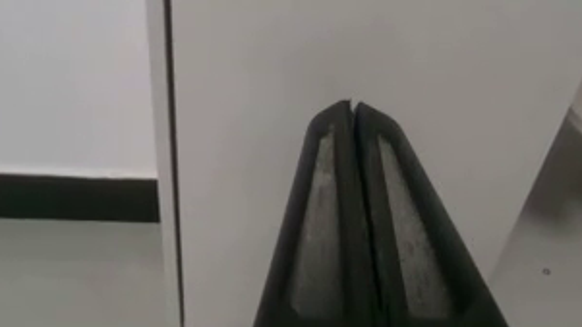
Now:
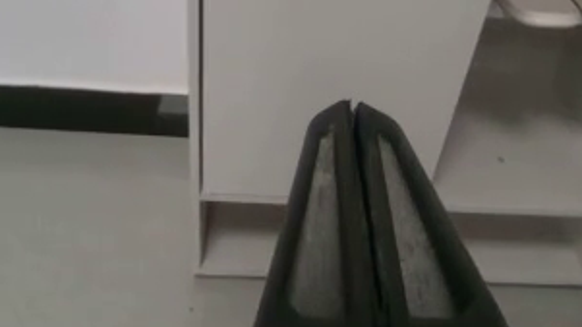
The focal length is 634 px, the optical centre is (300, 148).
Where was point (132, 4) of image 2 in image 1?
[100, 82]
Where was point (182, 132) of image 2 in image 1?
[165, 221]
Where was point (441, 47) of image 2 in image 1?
[489, 184]
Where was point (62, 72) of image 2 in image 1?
[21, 157]
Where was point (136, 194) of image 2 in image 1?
[108, 304]
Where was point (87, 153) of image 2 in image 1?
[53, 251]
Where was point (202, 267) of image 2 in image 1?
out of view
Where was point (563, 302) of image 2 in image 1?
out of view
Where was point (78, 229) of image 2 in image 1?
out of view
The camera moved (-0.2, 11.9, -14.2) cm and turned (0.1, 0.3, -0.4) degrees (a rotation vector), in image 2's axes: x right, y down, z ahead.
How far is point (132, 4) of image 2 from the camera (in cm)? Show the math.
Same point in image 1: (100, 82)
Lens distortion: small
Without the rotation = (100, 82) rotated by (-0.1, -0.3, 0.4) degrees = (97, 82)
Parallax in y = 82 - 4 = 78 px
Pixels from centre = 82 - 148 = -66 px
Depth = (focal length * move down - pixels from centre * move ahead) / parallax = (634 * 11.9 - (-66) * (-14.2)) / 78 = (7544.6 - 937.2) / 78 = 6607.4 / 78 = 84.7 cm
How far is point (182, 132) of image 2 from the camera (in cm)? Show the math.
Same point in image 1: (165, 221)
Lens distortion: small
Without the rotation = (165, 221) rotated by (-0.1, -0.3, 0.4) degrees = (161, 221)
Parallax in y = 221 - 132 = 89 px
Pixels from centre = 221 - 148 = 73 px
Depth = (focal length * move down - pixels from centre * move ahead) / parallax = (634 * 11.9 - 73 * (-14.2)) / 89 = (7544.6 - (-1036.6)) / 89 = 8581.2 / 89 = 96.4 cm
